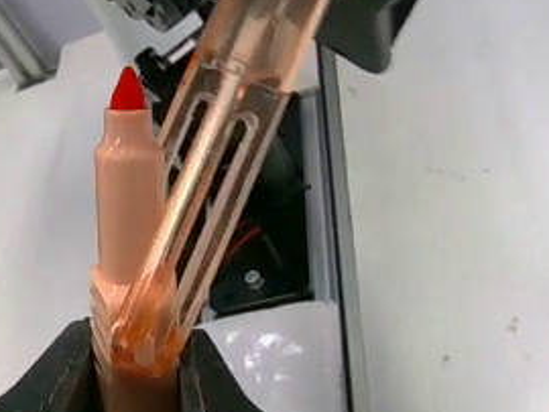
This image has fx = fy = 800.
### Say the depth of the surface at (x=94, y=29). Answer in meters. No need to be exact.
Depth: 0.82 meters.

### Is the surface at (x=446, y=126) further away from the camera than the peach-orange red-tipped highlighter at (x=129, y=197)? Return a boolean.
True

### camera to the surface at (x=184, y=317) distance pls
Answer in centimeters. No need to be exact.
Looks like 12 centimeters.

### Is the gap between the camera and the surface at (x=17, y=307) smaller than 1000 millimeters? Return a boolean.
True

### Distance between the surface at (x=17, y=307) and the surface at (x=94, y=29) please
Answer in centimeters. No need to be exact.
approx 34 centimeters

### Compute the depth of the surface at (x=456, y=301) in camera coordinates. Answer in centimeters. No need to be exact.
The depth is 48 centimeters.

